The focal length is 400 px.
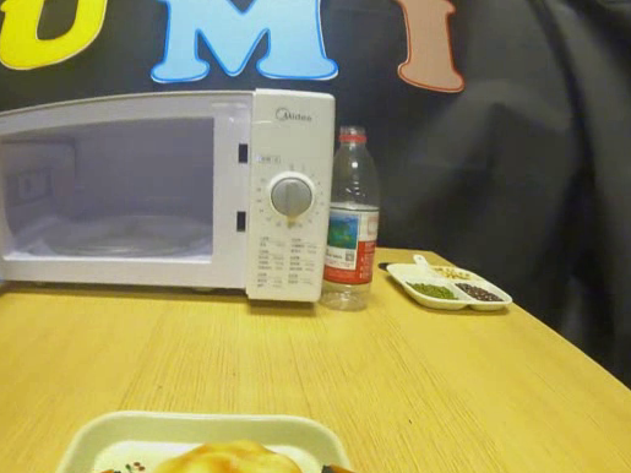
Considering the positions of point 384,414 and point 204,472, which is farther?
point 384,414

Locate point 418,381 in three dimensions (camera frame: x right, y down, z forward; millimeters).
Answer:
(91, 132, 308)

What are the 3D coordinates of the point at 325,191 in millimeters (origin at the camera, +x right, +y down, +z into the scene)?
(11, -50, 388)

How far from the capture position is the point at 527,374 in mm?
338

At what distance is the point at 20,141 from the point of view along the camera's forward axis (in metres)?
0.355

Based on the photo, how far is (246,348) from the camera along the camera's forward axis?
0.330m

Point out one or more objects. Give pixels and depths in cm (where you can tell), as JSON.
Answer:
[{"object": "white microwave", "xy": [163, 194]}, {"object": "lone wooden table", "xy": [188, 365], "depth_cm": 28.9}, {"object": "small divided dish", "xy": [446, 287], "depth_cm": 53.5}, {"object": "water bottle", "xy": [351, 218]}]

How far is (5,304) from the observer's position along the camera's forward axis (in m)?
0.349

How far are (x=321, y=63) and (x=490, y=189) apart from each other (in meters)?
0.422

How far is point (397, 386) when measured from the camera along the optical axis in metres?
0.297

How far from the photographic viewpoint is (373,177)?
434 mm

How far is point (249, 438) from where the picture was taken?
8.14 inches

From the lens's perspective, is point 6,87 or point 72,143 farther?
point 6,87

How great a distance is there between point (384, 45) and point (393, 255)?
0.472 metres

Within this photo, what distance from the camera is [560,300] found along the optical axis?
75.6 centimetres

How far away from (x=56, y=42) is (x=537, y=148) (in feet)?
3.304

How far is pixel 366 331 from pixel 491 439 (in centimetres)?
18.3

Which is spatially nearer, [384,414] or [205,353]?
[384,414]
